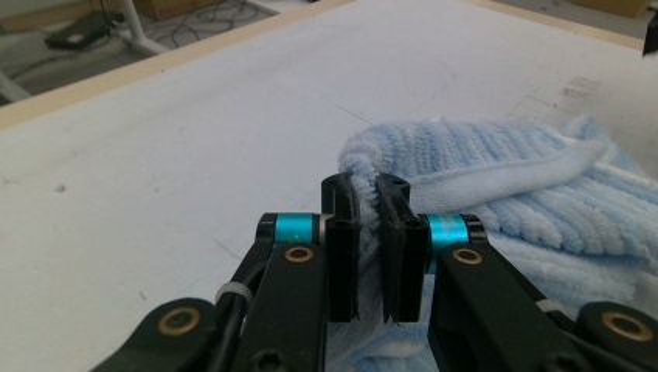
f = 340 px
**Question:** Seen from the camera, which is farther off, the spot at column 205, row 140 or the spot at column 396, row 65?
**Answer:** spot at column 396, row 65

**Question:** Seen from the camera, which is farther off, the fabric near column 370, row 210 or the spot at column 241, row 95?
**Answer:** spot at column 241, row 95

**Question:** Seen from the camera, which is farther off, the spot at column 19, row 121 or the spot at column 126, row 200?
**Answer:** spot at column 19, row 121

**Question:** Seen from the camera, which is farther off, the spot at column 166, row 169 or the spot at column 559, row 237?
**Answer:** spot at column 166, row 169

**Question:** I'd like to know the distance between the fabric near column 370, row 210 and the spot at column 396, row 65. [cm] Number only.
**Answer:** 27.3

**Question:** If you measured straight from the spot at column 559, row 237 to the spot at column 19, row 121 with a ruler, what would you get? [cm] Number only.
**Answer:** 34.7

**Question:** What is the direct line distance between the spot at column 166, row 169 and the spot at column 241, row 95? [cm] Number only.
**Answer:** 9.9

